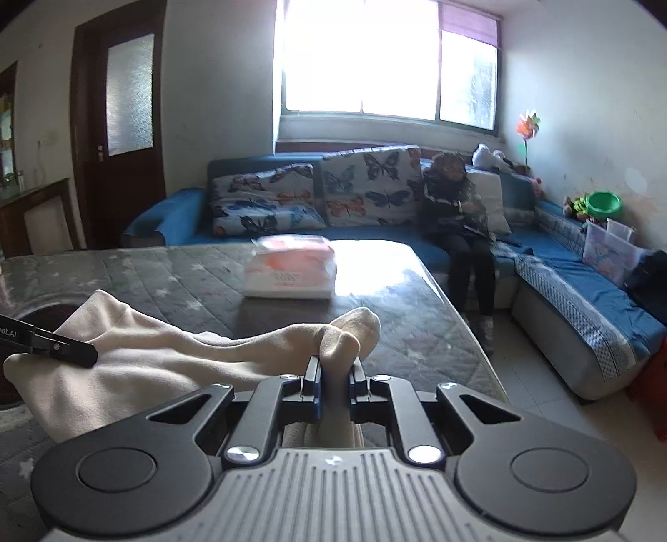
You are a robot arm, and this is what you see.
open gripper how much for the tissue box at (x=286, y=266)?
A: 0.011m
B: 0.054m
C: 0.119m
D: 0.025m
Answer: C
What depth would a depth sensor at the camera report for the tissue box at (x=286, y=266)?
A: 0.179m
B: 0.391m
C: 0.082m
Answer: B
